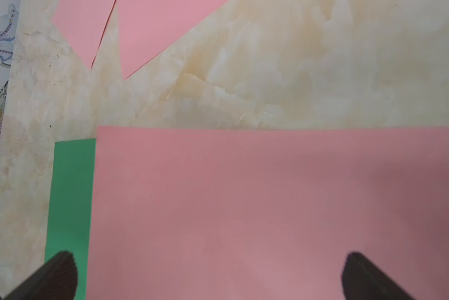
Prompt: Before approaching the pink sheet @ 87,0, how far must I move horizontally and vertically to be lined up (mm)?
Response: 168 mm left, 48 mm up

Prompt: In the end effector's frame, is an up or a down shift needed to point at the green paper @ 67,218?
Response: Down

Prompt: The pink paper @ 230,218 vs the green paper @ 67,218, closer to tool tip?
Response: The pink paper

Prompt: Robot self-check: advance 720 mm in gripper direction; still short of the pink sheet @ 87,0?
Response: No

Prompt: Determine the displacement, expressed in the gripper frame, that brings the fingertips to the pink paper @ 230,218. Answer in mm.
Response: 12 mm right, 40 mm down, 62 mm forward

